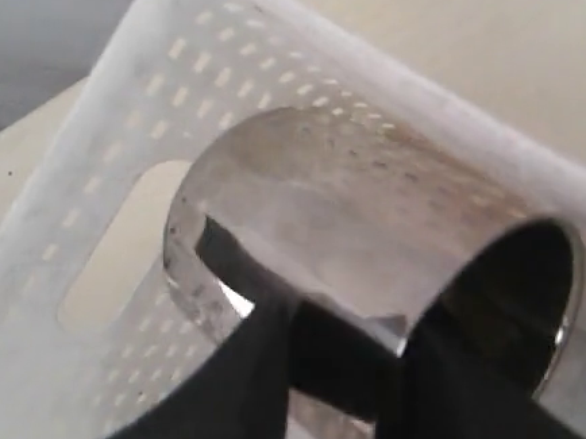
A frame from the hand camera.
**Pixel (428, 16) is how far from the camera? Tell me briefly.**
19.4 cm.

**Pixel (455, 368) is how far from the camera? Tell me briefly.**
9.2 cm.

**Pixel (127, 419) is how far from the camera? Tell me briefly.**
24.0 cm.

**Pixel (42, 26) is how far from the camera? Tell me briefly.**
74.5 cm.

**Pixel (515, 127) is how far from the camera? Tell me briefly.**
17.3 cm.

